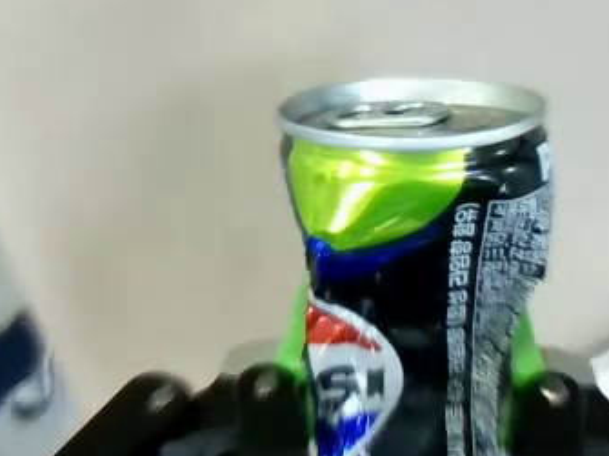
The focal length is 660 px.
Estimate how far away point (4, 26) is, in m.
0.25
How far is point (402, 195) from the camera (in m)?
0.11
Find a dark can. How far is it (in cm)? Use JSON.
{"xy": [419, 177], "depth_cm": 10.7}
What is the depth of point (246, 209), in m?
0.28
